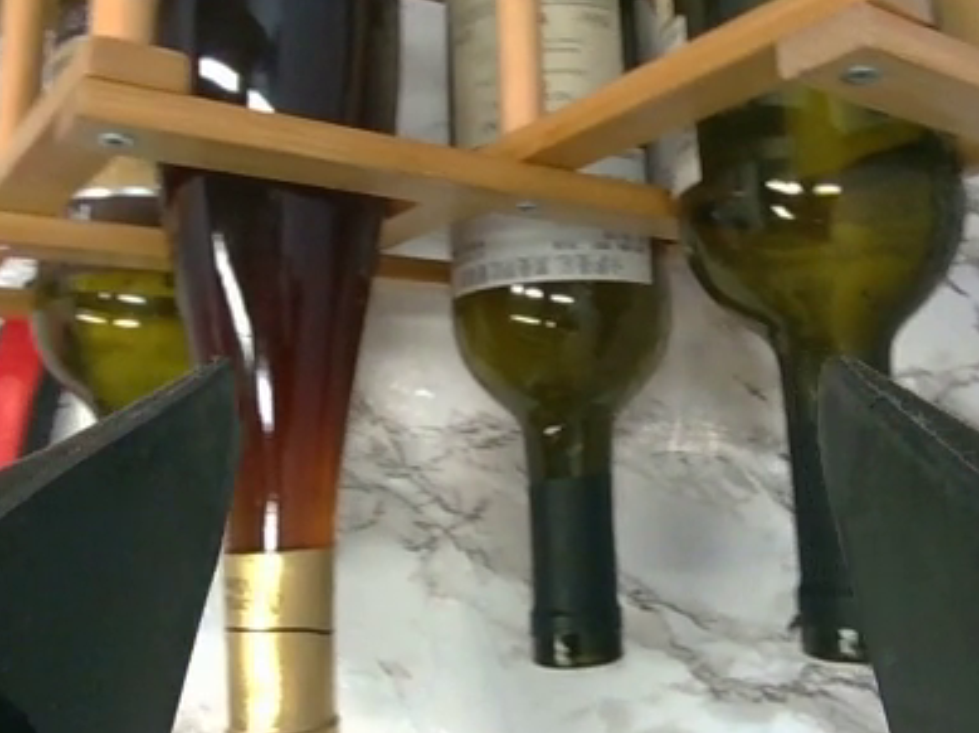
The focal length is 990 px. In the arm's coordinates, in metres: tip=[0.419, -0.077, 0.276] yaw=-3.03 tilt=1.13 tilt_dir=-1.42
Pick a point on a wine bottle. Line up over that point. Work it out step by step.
Wine bottle: pixel (559, 311)
Going straight down, the gripper lands at: (603, 455)
Gap right in the picture ≈ -0.010 m
Gap up in the picture ≈ 0.042 m
Picture right, in the arm's axes = (cos(yaw), sin(yaw)) = (cos(-3.03), sin(-3.03)) = (-0.994, -0.111)
Picture up, in the arm's axes = (-sin(yaw), cos(yaw)) = (0.111, -0.994)
Move = gap right * picture right + gap up * picture up = -0.010 * (-0.994, -0.111) + 0.042 * (0.111, -0.994) = (0.015, -0.041) m
New position = tip + move = (0.419, -0.077) + (0.015, -0.041) = (0.434, -0.118) m
Length of the move = sqrt(0.015^2 + (-0.041)^2) = 0.044 m
Lined up before moving (within 0.02 m)? 0.044 >= 0.02, so no
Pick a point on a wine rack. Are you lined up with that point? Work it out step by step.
Wine rack: pixel (849, 34)
Going straight down, the gripper lands at: (603, 455)
Gap right in the picture ≈ 0.057 m
Gap up in the picture ≈ 0.064 m
Picture right, in the arm's axes = (cos(yaw), sin(yaw)) = (cos(-3.03), sin(-3.03)) = (-0.994, -0.111)
Picture up, in the arm's axes = (-sin(yaw), cos(yaw)) = (0.111, -0.994)
Move = gap right * picture right + gap up * picture up = 0.057 * (-0.994, -0.111) + 0.064 * (0.111, -0.994) = (-0.050, -0.070) m
New position = tip + move = (0.419, -0.077) + (-0.050, -0.070) = (0.369, -0.147) m
Length of the move = sqrt((-0.050)^2 + (-0.070)^2) = 0.086 m
Lined up (within 0.02 m)? 0.086 >= 0.02, so no
